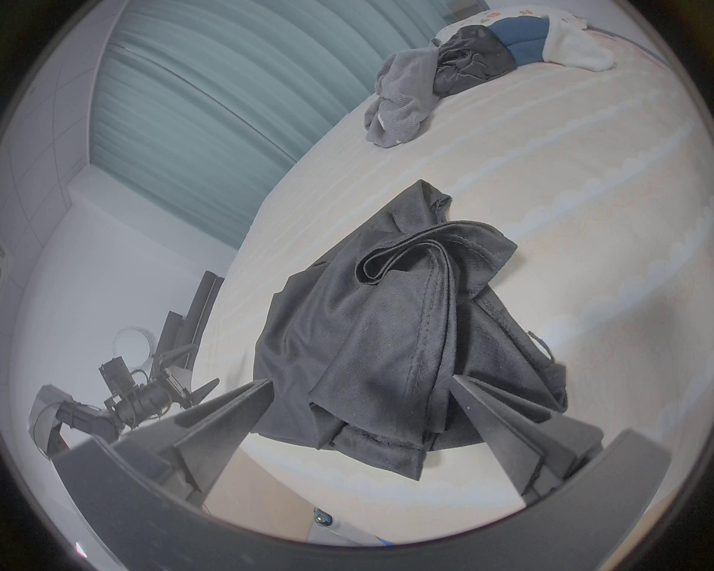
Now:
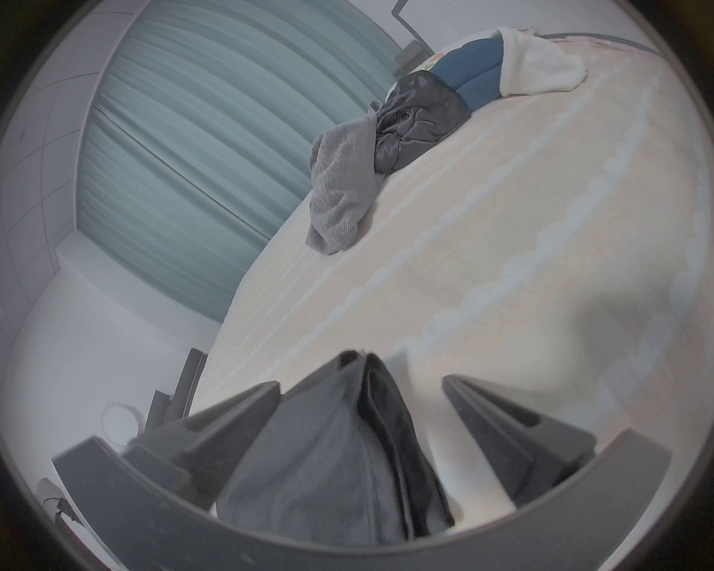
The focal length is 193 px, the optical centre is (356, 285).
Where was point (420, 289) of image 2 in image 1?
[474, 151]
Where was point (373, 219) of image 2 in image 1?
[432, 123]
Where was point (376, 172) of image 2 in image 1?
[433, 92]
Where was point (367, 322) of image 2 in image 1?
[434, 172]
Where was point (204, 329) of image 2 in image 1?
[220, 253]
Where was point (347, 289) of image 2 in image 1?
[412, 161]
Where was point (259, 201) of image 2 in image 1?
[288, 124]
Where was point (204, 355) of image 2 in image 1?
[219, 277]
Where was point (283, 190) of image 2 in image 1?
[315, 114]
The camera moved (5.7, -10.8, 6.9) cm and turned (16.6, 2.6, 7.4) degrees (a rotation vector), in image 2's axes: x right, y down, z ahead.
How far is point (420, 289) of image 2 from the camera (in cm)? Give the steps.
Same point in image 1: (474, 151)
Lens distortion: too large to triangulate
Depth by eye ~ 13.4 cm
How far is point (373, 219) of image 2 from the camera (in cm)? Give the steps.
Same point in image 1: (432, 123)
Lens distortion: too large to triangulate
Depth by eye ~ 24.1 cm
